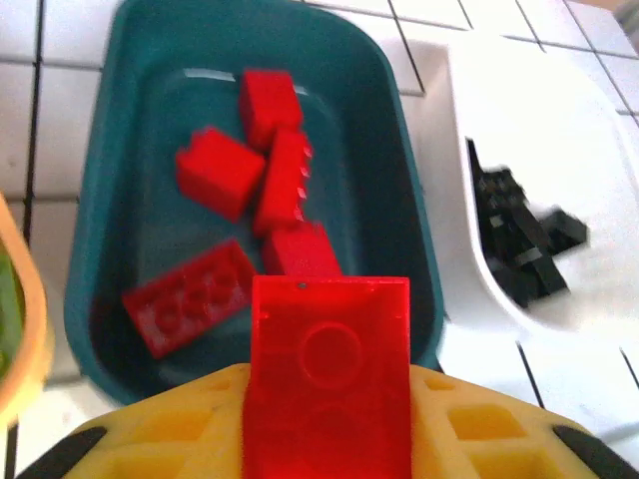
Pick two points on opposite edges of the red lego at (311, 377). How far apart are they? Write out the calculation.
True size ≈ 3.0 cm
Endpoints: (250, 377), (408, 377)
Size in pixels = 408 - 250 = 158 px
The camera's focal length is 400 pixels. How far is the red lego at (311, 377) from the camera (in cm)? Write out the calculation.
Depth = focal length * true size / size in pixels = 400 * 3.0 / 158 = 7.6 cm
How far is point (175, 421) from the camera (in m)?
0.071
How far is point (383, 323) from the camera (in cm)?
7.6
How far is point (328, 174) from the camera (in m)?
0.281
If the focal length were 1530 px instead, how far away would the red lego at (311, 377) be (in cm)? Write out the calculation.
Depth = focal length * true size / size in pixels = 1530 * 3.0 / 158 = 29.1 cm
